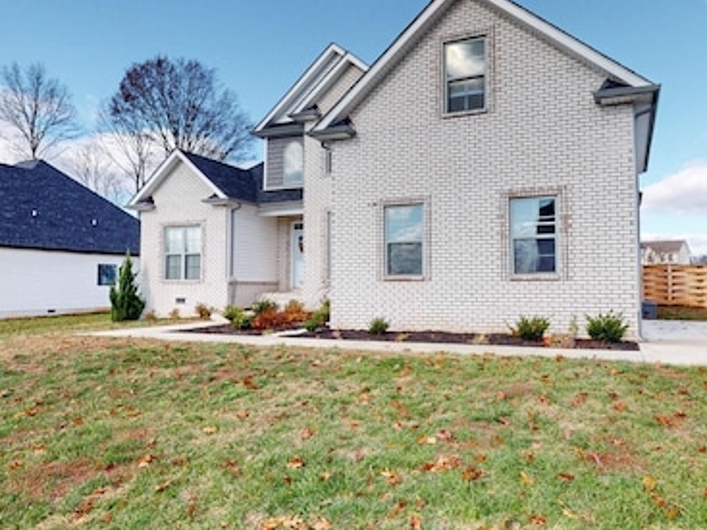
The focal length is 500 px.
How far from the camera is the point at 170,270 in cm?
1801

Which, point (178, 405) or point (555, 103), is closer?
point (178, 405)

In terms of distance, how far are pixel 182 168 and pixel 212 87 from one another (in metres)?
17.5

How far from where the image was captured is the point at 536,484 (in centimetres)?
367

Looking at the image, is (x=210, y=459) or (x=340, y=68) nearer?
(x=210, y=459)

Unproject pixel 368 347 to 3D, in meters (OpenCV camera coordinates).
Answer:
(0.32, 1.47, 9.26)

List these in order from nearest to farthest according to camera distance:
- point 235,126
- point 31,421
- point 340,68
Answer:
point 31,421 → point 340,68 → point 235,126

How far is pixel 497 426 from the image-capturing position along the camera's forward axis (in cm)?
488

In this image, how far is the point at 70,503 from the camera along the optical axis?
13.1 ft

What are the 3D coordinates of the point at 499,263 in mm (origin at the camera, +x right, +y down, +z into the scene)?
(3066, -58, 10235)

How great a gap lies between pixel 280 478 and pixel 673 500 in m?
2.83

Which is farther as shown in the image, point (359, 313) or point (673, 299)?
point (673, 299)

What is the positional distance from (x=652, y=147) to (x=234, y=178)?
13.2 meters

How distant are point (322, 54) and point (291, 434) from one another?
1405 centimetres

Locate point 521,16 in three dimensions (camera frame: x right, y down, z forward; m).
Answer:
(3.47, -5.13, 9.82)

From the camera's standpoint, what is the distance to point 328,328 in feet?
39.7

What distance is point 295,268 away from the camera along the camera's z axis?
1800 centimetres

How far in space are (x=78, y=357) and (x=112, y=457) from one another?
16.8 feet

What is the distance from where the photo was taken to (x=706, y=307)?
60.3 feet

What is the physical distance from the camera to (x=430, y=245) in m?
10.9

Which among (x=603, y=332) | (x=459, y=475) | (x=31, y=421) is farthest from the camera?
(x=603, y=332)

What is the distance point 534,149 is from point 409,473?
308 inches

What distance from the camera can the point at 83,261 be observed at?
24141 mm
